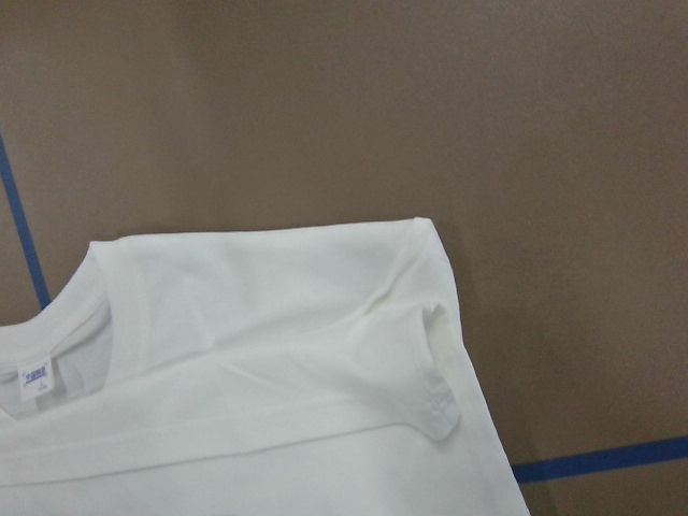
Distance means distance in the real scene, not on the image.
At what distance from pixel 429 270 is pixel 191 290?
13.8 centimetres

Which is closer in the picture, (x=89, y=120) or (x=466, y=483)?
(x=466, y=483)

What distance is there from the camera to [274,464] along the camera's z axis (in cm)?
27.6

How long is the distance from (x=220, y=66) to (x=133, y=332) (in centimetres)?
16.6

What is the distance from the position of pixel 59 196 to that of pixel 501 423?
29.3cm

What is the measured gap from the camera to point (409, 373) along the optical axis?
9.73 inches

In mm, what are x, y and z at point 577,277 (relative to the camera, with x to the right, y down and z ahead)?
(106, 10, 228)

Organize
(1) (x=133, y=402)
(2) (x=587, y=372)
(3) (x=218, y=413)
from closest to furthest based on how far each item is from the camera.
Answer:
1. (2) (x=587, y=372)
2. (3) (x=218, y=413)
3. (1) (x=133, y=402)

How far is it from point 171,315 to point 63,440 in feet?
0.400

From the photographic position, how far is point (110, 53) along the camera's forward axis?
0.297 meters

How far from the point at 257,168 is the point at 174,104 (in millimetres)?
65

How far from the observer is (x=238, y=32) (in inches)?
10.66

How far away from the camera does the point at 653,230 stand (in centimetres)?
21.7

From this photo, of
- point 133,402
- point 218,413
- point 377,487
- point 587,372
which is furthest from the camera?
point 133,402

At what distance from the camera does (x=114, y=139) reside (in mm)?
299

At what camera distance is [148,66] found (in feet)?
0.949

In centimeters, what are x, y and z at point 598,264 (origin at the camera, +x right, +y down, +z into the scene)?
(11.4, 0.4, 22.5)

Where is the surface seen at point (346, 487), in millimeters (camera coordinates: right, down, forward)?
(1, 121, 261)

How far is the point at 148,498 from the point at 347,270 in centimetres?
19.2

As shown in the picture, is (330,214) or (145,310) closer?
(330,214)

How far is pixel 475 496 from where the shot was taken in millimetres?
241

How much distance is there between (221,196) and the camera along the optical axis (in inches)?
11.02

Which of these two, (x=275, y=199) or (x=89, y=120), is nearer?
(x=275, y=199)
